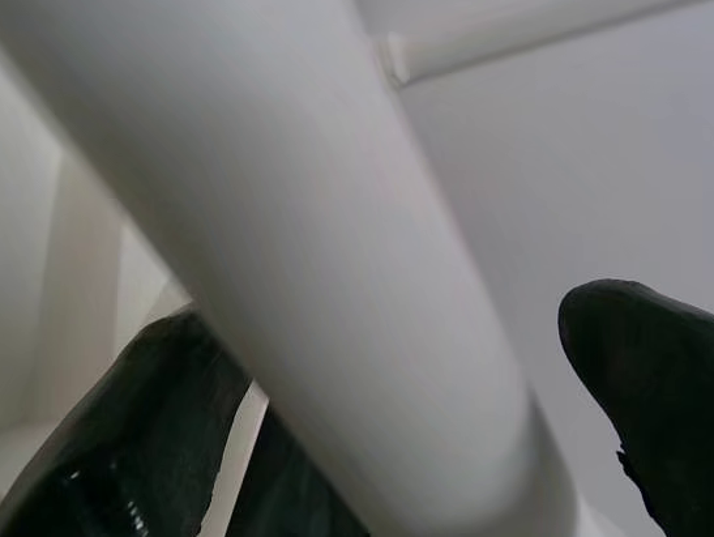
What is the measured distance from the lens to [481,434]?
6.6cm

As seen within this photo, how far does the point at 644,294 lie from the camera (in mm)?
82

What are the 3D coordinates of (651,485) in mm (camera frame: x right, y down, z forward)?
(42, 31, 75)

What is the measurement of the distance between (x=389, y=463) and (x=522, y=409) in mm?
21

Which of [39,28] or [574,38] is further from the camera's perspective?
[574,38]

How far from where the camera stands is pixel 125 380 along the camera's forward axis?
2.56 inches

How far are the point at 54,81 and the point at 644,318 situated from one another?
91mm

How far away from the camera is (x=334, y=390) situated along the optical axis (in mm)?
62

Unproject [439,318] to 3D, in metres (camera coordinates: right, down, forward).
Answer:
(0.011, 0.006, 0.069)

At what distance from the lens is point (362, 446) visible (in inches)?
2.51

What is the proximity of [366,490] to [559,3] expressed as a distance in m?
0.49

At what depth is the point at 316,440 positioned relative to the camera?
66 millimetres

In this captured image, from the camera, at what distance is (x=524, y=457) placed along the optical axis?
0.222 feet

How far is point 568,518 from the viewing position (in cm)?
7.2

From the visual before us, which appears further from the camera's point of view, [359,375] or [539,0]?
[539,0]

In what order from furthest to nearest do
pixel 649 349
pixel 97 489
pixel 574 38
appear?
pixel 574 38 > pixel 649 349 > pixel 97 489

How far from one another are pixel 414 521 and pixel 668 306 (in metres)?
0.05

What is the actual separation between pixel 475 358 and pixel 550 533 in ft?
0.08

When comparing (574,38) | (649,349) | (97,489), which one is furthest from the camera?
(574,38)

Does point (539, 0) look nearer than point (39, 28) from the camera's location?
No

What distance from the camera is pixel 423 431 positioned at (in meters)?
0.06

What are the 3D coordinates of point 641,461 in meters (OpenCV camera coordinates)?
(0.042, 0.028, 0.076)
